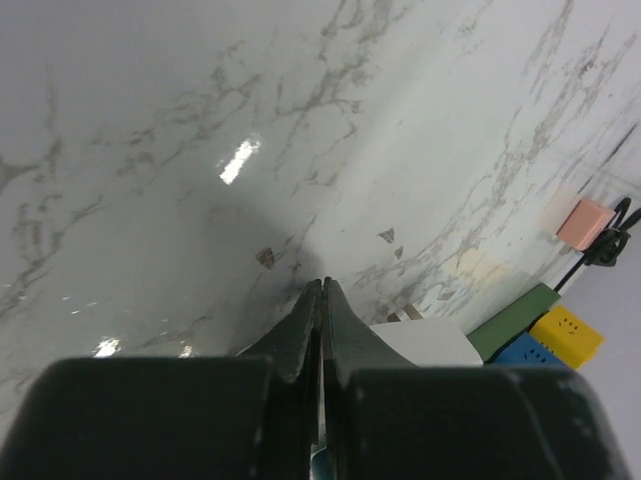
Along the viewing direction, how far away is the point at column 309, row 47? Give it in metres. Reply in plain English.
Depth: 0.091 m.
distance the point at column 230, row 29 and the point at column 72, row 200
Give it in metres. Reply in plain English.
It's about 0.046 m.
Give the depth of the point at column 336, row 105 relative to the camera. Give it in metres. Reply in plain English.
The depth is 0.107 m.
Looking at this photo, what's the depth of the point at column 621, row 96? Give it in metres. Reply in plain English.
0.266 m, roughly.
